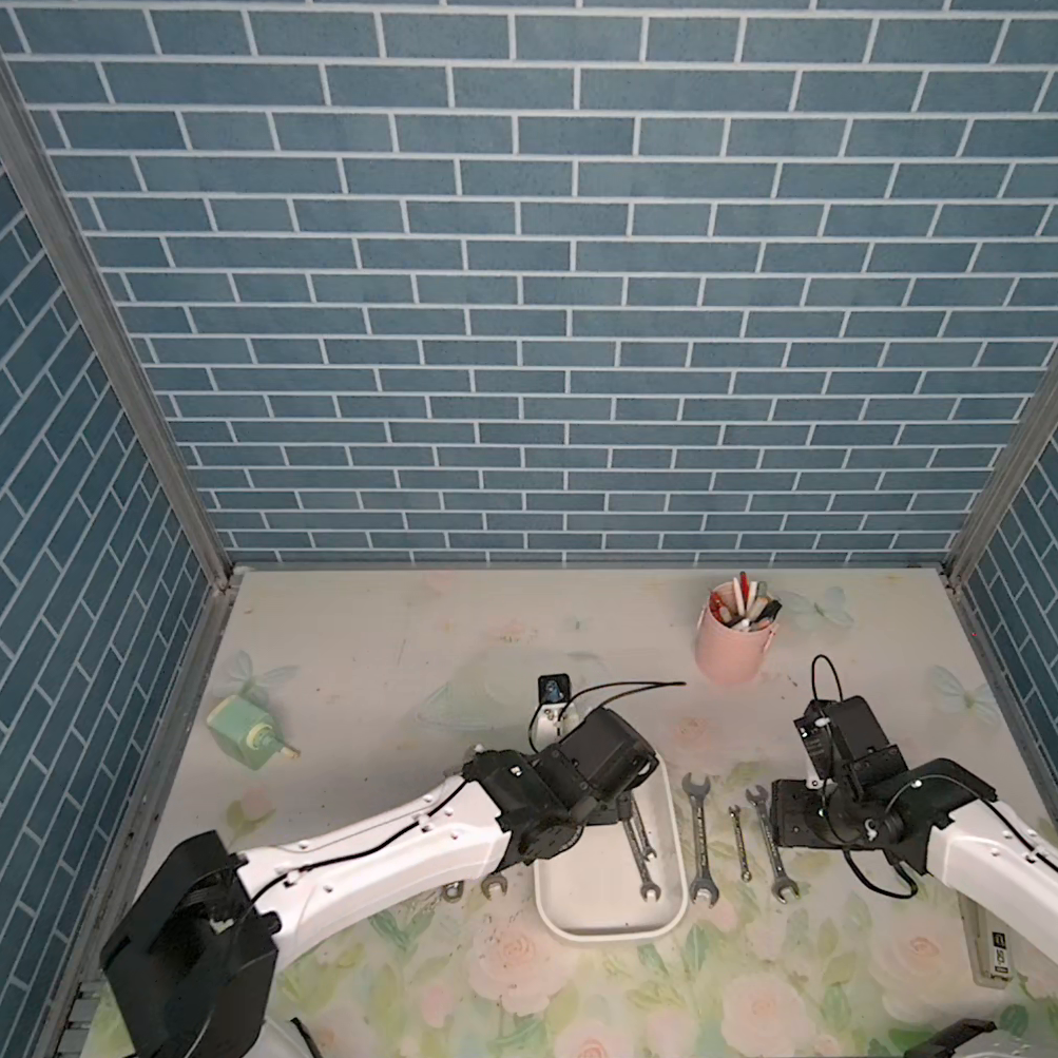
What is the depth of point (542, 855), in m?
0.600
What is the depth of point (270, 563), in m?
1.265
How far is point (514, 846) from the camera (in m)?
0.567
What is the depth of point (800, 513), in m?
1.194
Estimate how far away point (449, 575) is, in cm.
123.0
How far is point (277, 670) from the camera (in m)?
1.101
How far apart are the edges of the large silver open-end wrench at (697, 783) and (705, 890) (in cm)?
13.3
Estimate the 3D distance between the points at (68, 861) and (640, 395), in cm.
89.4
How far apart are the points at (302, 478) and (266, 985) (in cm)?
84.7
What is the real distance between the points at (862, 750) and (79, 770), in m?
0.857
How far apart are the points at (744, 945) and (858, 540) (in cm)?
66.8
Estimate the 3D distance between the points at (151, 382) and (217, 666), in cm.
38.9
